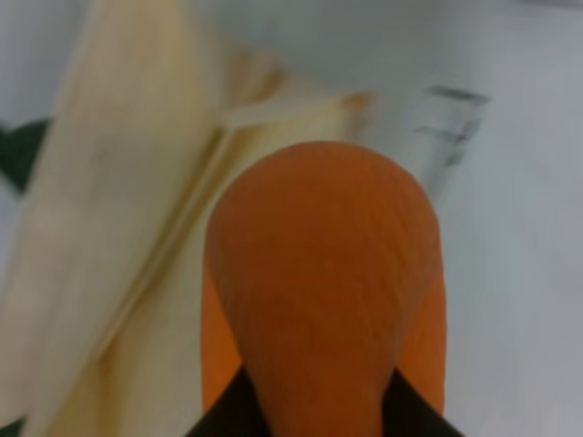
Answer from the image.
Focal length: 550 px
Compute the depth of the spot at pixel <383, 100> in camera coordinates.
roughly 379 millimeters

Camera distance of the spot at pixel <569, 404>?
roughly 94 millimeters

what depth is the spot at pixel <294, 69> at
roughly 414 millimeters

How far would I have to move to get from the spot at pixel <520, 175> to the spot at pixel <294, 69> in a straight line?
roughly 180 millimeters

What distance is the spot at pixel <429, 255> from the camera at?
roughly 335 millimeters

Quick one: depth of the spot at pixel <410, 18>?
roughly 382 millimeters

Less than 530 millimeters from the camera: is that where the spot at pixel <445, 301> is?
yes

